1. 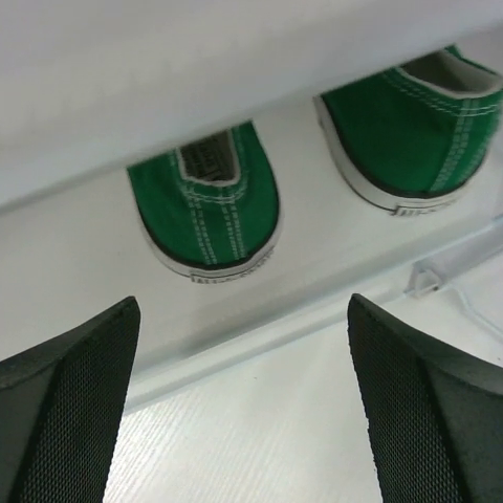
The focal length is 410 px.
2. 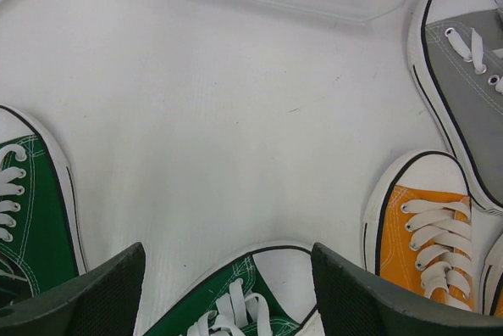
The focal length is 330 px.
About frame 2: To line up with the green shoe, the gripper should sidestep left.
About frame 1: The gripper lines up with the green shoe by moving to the right.
